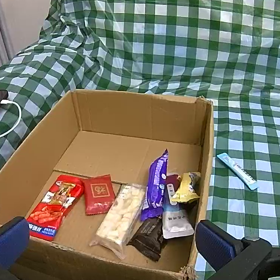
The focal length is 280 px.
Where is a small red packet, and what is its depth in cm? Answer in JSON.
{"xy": [99, 195], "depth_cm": 44.6}
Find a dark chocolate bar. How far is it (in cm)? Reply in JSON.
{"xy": [149, 238], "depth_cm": 36.6}
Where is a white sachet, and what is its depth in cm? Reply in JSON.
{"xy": [175, 221], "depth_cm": 36.2}
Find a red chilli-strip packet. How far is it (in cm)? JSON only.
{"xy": [54, 204], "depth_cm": 42.6}
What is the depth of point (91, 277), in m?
0.291
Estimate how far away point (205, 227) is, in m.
0.119
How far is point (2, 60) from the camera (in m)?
1.075
